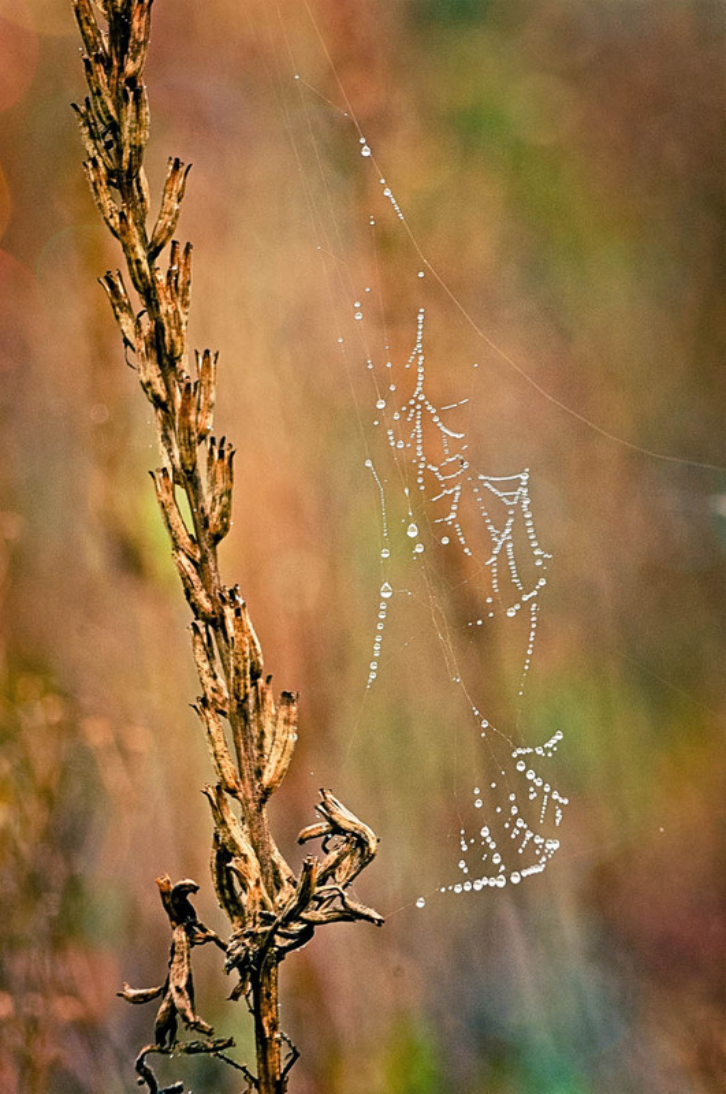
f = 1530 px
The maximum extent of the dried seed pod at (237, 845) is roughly 0.024 meters.
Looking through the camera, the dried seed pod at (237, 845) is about 0.271 meters away.
